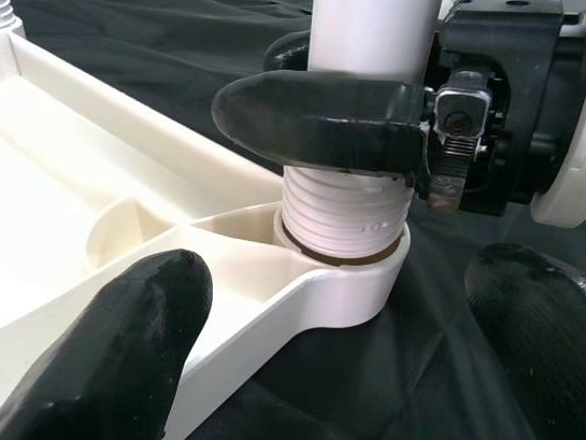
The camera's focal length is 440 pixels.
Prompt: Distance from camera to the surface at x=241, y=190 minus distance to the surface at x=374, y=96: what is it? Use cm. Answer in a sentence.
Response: The gap is 12 centimeters.

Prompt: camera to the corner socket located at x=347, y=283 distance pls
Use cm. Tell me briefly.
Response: 18 centimeters, roughly.

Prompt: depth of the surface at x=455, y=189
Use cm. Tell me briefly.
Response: 12 centimeters, roughly.

